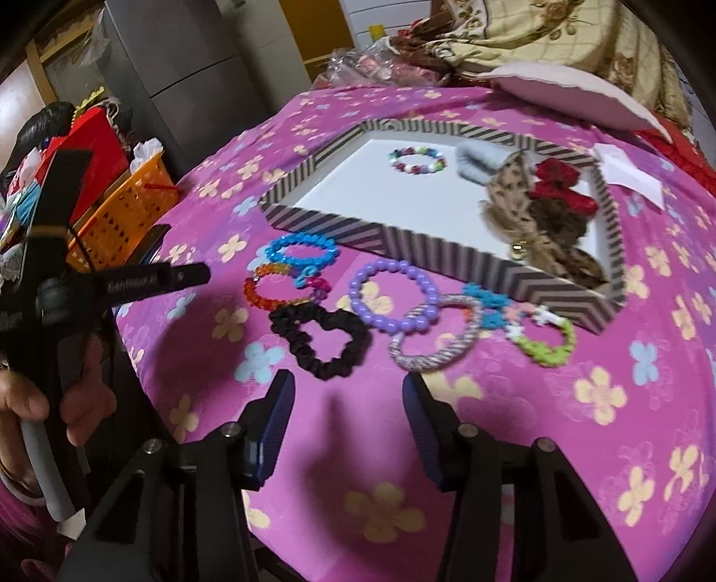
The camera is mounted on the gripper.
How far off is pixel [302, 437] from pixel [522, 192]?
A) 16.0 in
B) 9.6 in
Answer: B
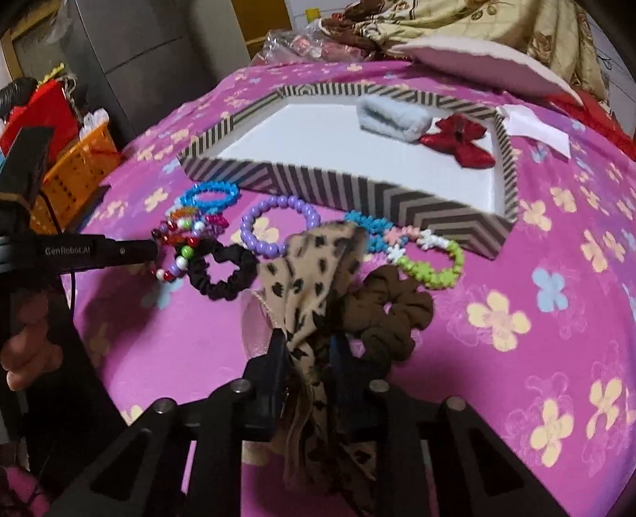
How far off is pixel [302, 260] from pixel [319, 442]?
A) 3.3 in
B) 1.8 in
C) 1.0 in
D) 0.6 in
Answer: A
